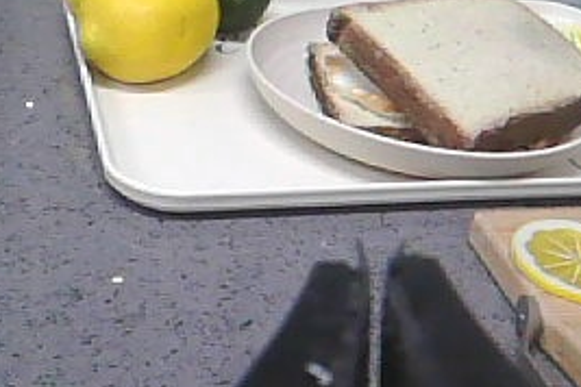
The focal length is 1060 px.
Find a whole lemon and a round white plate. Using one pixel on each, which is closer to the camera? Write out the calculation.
Whole lemon: at (149, 14), depth ≈ 54.6 cm
Round white plate: at (275, 51), depth ≈ 61.1 cm
Compare the depths: 54.6 < 61.1
Closer: whole lemon
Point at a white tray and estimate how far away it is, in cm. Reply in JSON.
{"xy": [192, 140], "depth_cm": 52.5}
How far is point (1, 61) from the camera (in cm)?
57.6
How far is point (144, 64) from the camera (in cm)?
55.2
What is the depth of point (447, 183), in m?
0.50
